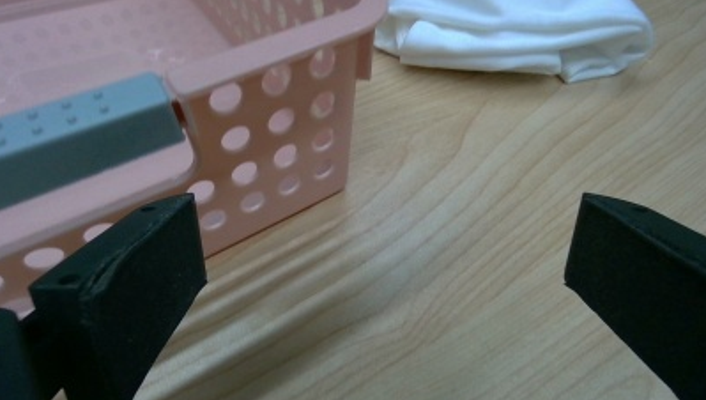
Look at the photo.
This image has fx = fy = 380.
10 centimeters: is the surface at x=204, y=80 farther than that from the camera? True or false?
False.
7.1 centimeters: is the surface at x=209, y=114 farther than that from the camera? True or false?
True.
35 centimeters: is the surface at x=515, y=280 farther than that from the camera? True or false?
False.
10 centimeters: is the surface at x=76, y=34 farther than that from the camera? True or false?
True.
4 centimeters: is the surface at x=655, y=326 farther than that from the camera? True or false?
True.
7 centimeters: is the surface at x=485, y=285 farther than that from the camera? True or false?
True.
